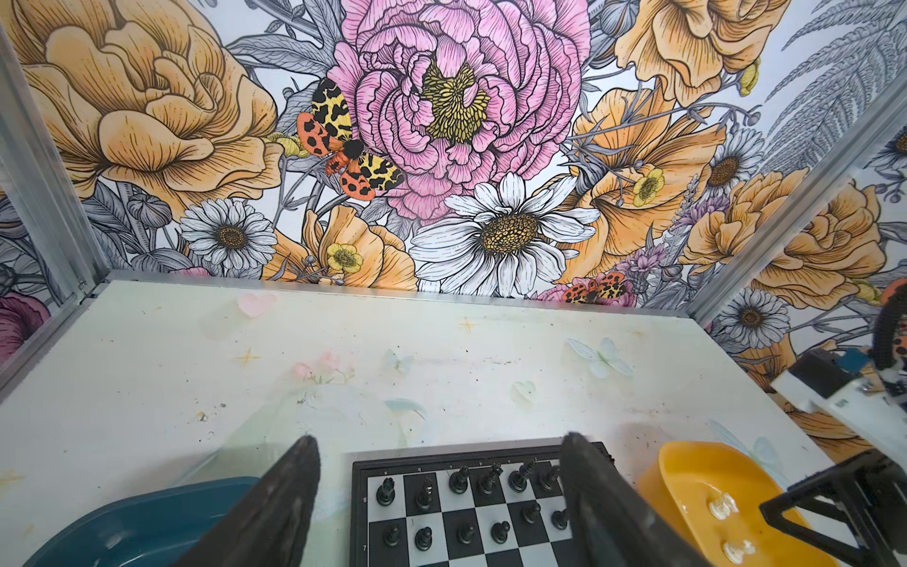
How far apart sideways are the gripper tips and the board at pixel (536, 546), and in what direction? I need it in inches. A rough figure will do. My estimate is 4in right.
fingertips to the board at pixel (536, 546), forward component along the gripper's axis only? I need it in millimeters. Close to 105mm.
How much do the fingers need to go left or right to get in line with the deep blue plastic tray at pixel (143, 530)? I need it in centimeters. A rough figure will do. Estimate: 23cm left.
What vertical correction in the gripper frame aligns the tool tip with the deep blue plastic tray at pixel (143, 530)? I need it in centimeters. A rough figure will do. It's 19cm down in the gripper's frame.
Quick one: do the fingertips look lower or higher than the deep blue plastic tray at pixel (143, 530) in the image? The fingertips are higher in the image.
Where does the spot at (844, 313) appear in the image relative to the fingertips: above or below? The spot at (844, 313) appears above the fingertips in the image.
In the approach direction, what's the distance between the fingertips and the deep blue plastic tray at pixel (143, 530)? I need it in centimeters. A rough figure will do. I'd say 8cm.
